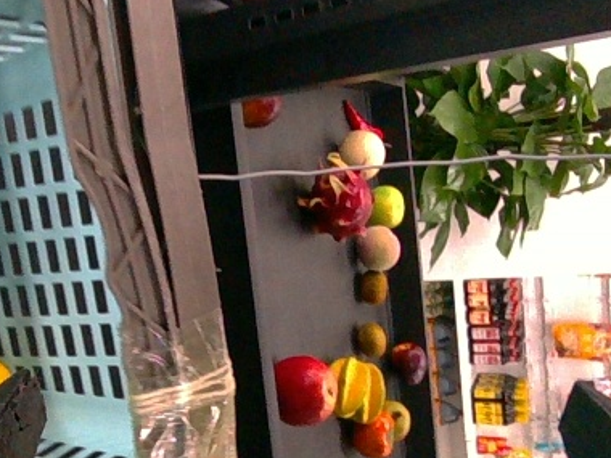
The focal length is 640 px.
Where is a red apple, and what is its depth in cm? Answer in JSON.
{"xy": [306, 383], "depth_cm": 86.3}
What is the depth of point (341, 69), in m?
0.57
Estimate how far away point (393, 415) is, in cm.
118.8
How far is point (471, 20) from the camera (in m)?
0.50
